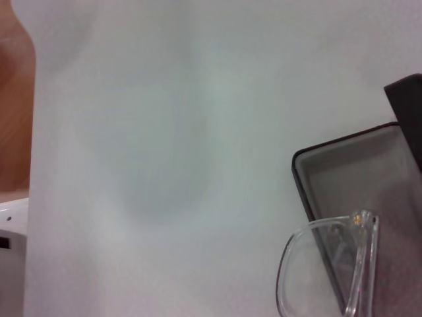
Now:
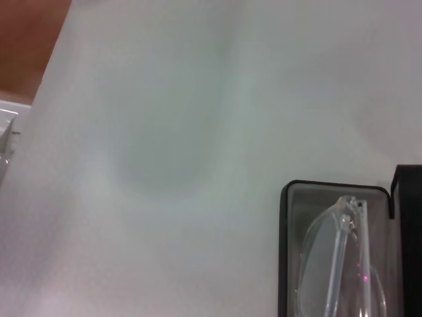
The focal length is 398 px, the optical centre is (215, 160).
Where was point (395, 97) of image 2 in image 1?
[379, 31]
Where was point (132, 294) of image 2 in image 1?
out of view
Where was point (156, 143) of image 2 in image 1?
[155, 173]
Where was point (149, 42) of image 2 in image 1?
[118, 82]
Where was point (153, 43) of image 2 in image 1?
[122, 81]
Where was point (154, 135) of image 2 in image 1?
[151, 165]
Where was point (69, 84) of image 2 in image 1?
[59, 150]
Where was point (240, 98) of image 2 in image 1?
[220, 97]
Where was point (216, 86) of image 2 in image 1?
[194, 96]
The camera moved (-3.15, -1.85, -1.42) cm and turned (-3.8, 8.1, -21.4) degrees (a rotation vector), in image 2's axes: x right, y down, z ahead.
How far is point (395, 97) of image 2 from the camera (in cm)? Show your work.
Match in image 1: (379, 31)
Lens distortion: small
Without the rotation = (379, 31) rotated by (3.8, -8.1, 21.4) degrees = (358, 66)
Shift in x = 358 − 395 = -37 px
Pixels from centre = 358 − 215 = 143 px
Depth = (focal length × move right − pixels from centre × move ahead) ÷ shift = (398 × (-3.15) − 143 × (-1.42)) ÷ (-37) = (-1253.7 − (-203.06)) ÷ (-37) = -1050.64 ÷ (-37) = 28.4 cm
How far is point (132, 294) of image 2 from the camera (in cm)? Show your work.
Match in image 1: out of view, so can't triangulate
Depth ≈ 23.4 cm
